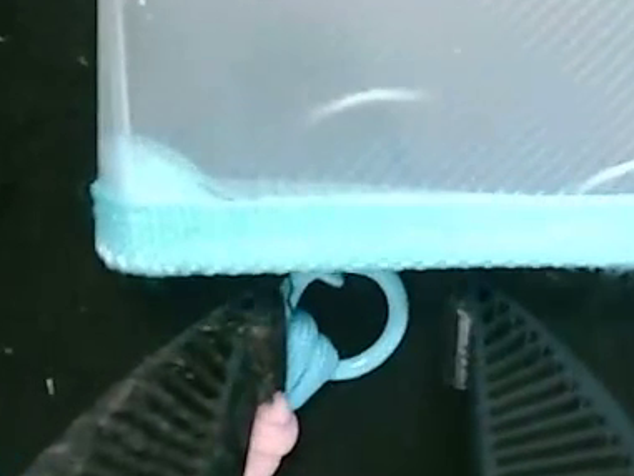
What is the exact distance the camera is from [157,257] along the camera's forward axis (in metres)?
0.122

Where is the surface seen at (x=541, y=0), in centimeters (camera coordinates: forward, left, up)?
(12.0, -3.7, 3.9)

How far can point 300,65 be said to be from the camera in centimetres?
12.1

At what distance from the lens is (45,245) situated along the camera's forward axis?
13.4 centimetres

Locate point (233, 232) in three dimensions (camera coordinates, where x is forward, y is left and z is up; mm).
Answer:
(121, 13, 1)

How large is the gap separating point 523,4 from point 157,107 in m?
0.062

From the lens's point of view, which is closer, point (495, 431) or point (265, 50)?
point (495, 431)

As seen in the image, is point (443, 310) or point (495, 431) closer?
point (495, 431)

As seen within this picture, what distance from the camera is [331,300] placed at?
0.437 ft

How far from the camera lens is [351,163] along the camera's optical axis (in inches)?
4.88

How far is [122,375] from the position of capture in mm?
138

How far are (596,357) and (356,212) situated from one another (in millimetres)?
52

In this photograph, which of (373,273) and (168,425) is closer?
(168,425)

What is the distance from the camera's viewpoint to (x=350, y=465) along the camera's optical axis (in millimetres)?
139

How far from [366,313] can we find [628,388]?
49mm

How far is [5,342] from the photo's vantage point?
5.41 inches

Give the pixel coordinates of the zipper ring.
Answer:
(403, 317)
